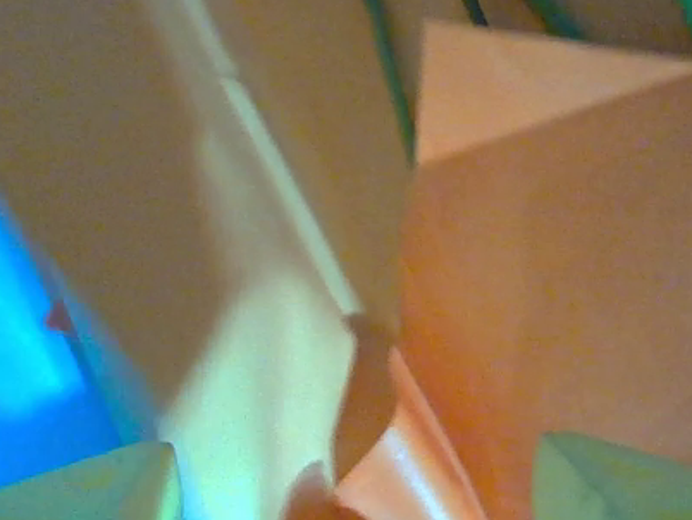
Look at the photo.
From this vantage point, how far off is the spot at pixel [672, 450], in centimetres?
17.8 centimetres
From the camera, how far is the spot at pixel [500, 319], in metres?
0.205 metres
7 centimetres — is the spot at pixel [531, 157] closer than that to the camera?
nope
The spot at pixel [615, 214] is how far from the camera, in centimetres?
16.3 centimetres
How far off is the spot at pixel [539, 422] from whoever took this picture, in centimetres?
21.0 centimetres
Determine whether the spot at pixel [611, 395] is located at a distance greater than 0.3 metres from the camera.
nope
